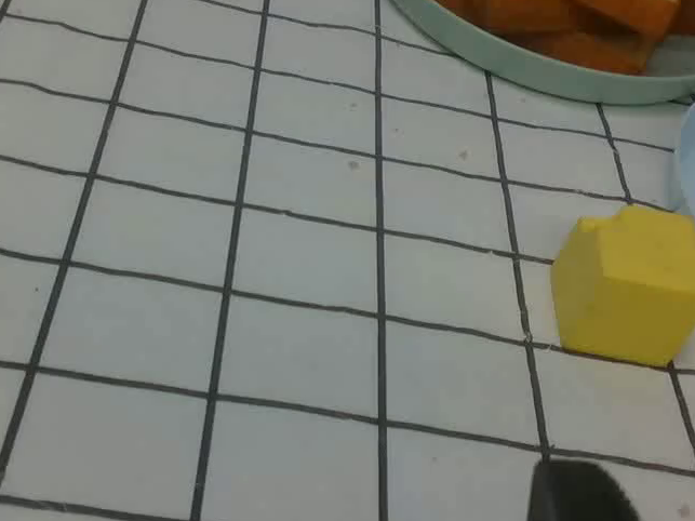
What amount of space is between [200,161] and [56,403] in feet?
0.363

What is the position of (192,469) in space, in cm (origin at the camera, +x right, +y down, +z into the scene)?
(-3.7, 5.1, 23.4)

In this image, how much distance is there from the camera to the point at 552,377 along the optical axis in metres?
0.289

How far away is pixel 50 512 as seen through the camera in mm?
216

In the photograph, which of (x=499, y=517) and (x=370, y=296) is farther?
(x=370, y=296)

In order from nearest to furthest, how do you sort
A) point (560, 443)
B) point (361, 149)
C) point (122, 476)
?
point (122, 476), point (560, 443), point (361, 149)

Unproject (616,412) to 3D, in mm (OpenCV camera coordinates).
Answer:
(78, 44, 285)

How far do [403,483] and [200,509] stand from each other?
0.173 ft

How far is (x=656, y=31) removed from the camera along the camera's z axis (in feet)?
1.260

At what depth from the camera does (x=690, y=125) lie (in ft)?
1.253

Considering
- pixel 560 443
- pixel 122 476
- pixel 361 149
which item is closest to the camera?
pixel 122 476

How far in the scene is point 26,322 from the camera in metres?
0.254

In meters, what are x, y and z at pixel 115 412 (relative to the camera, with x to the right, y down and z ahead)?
(-0.058, 0.038, 0.240)

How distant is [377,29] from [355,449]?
0.217 metres

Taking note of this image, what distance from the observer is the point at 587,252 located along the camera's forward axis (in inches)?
11.57

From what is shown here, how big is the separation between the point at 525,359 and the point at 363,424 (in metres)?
0.061

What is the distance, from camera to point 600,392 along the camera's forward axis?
289 millimetres

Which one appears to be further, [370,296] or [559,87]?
[559,87]

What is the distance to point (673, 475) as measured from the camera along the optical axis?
27.3cm

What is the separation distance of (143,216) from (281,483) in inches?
3.95

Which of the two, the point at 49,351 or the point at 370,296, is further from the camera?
the point at 370,296

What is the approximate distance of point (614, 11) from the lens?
386 millimetres

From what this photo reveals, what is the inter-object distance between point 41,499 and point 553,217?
204mm
